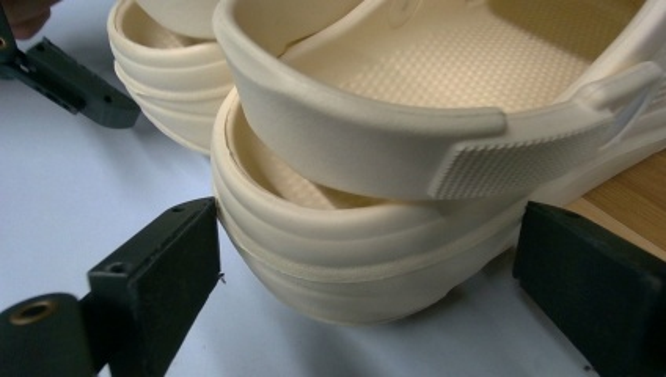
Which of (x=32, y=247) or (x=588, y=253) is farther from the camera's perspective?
(x=32, y=247)

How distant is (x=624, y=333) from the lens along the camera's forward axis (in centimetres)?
6.1

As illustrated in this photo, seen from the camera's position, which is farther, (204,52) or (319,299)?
(204,52)

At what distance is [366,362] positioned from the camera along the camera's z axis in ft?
0.38

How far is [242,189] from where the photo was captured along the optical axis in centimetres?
7.8

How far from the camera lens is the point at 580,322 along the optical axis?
70mm

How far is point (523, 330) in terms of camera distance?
0.12m

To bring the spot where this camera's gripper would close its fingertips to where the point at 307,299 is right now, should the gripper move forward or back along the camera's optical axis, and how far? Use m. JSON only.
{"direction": "back", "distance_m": 0.028}

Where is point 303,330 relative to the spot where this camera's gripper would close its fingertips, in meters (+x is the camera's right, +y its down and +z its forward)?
(-0.019, 0.045, 0.011)

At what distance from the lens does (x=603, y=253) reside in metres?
0.07

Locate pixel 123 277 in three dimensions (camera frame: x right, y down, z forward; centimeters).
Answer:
(-3.5, 1.5, 5.7)

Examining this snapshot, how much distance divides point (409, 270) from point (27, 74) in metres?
0.16

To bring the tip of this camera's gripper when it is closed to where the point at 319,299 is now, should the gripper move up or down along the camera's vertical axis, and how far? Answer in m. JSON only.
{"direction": "down", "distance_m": 0.020}

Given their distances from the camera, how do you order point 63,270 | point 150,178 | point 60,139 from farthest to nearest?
1. point 60,139
2. point 150,178
3. point 63,270

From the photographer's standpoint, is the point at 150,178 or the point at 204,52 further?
the point at 150,178

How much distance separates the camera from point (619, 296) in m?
0.06

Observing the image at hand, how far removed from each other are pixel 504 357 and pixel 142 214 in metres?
0.16

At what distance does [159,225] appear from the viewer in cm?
7.5

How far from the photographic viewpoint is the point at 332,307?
85 millimetres

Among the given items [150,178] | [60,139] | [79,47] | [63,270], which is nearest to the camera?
[63,270]

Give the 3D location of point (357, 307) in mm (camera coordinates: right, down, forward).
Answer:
(6, 29, 84)

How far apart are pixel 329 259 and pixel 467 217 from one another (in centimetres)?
3.3

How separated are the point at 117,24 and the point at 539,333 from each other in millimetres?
192

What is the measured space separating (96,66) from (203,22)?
0.527 ft

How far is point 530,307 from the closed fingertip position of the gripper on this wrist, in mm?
72

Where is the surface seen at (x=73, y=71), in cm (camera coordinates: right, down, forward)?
(-10.6, -4.8, 13.8)

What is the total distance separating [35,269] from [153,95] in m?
0.09
